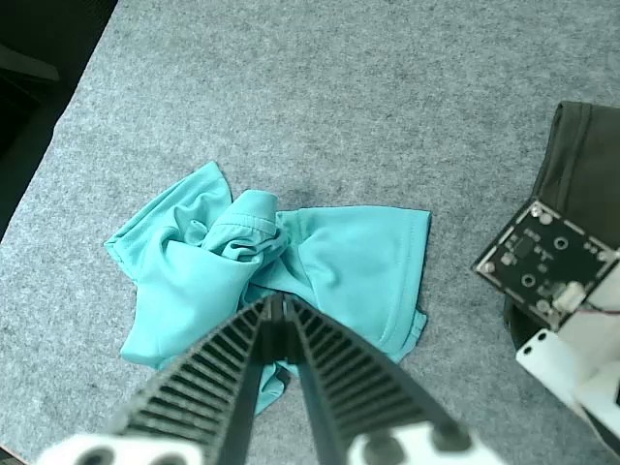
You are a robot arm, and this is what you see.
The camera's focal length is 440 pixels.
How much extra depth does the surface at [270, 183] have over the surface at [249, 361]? 10.2 in
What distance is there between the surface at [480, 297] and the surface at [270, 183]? 7.2 in
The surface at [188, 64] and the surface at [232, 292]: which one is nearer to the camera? the surface at [232, 292]
